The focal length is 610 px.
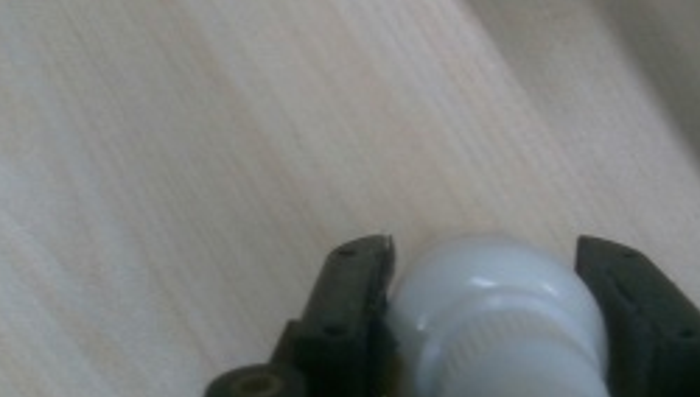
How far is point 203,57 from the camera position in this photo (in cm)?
13.0

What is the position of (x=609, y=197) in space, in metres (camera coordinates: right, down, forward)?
(0.053, 0.000, 0.121)

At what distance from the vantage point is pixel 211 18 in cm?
13.0

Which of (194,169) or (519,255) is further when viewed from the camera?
(194,169)

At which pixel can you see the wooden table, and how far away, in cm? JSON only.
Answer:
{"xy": [85, 118], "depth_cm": 13.2}

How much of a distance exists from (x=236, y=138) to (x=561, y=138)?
0.066m

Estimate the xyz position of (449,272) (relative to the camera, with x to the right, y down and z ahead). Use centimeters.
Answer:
(1.4, 1.0, 8.2)

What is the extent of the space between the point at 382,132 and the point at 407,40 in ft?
0.063

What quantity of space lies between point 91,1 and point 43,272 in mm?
56

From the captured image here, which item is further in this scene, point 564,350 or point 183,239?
point 183,239

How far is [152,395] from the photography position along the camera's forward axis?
131 millimetres

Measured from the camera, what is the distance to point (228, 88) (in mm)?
129

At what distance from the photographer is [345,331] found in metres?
0.073

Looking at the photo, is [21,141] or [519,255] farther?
[21,141]

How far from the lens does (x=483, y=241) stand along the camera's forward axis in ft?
0.282

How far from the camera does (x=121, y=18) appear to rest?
0.432 ft

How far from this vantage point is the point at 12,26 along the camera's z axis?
134mm
